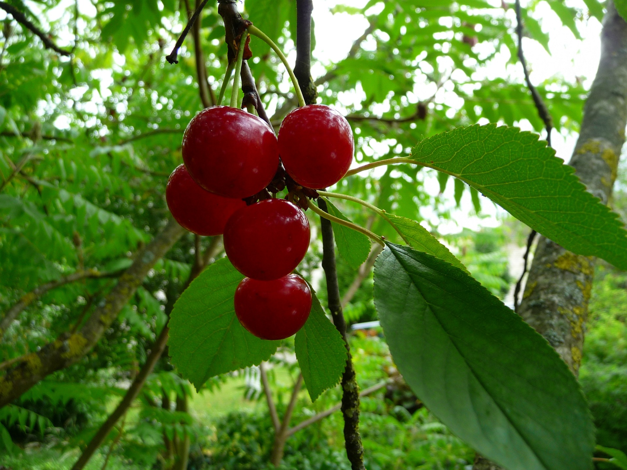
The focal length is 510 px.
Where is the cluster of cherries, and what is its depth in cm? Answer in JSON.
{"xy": [250, 206], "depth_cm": 11.5}
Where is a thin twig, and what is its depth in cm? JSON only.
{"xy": [523, 269], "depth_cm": 24.4}
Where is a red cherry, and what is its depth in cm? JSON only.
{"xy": [230, 152], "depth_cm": 10.5}
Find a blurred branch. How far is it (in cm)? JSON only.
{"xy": [332, 408], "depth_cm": 53.9}
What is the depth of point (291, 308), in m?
0.127
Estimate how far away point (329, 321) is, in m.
0.133
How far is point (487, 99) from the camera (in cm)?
35.8
